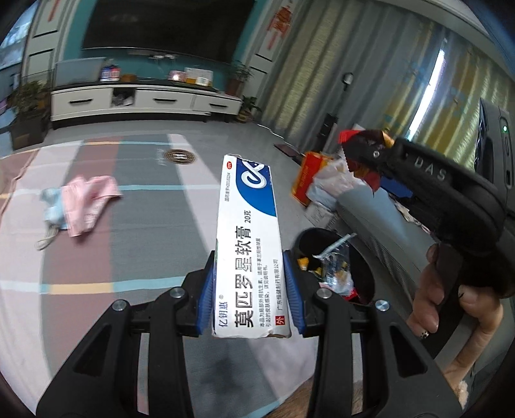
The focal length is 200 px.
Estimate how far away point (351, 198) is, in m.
0.779
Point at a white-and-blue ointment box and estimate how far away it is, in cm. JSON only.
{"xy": [248, 244], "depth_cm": 11.2}
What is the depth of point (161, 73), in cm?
153.2
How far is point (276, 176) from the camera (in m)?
1.562
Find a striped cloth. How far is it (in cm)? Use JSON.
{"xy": [145, 225], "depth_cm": 28.4}
